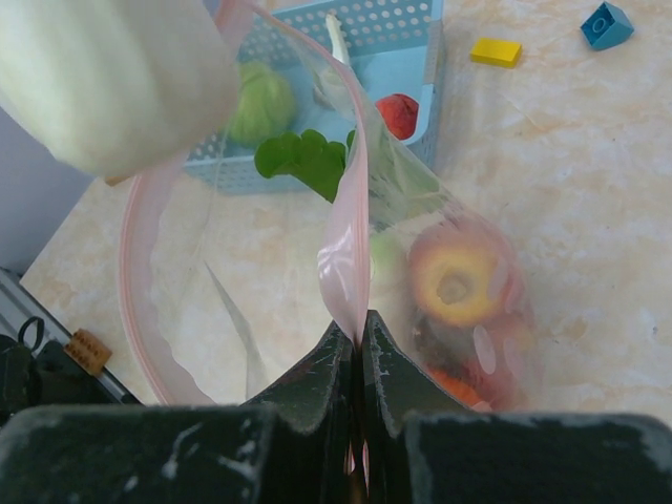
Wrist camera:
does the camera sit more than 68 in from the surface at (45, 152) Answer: no
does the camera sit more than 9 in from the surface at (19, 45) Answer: no
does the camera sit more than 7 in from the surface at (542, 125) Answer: yes
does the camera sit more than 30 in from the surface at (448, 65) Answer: no
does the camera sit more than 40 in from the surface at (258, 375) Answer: no
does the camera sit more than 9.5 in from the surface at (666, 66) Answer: yes
